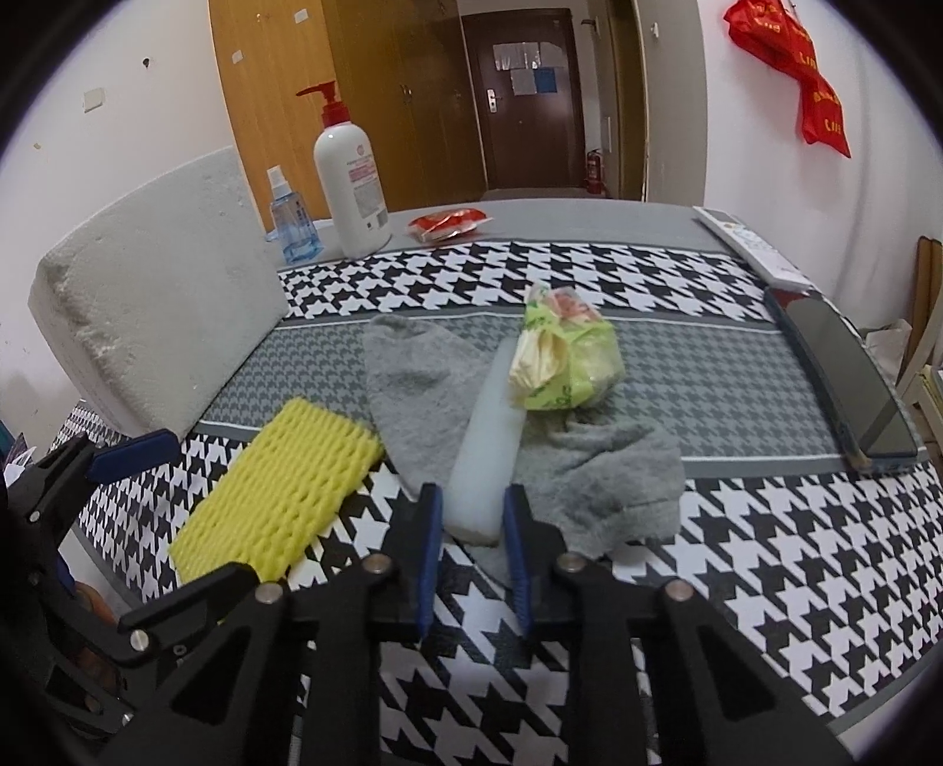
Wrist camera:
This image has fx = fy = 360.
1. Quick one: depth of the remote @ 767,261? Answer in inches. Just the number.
8.6
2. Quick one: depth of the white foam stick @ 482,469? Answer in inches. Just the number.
5.2
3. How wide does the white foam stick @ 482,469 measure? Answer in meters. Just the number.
0.022
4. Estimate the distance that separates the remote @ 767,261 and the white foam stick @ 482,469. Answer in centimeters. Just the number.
30.5
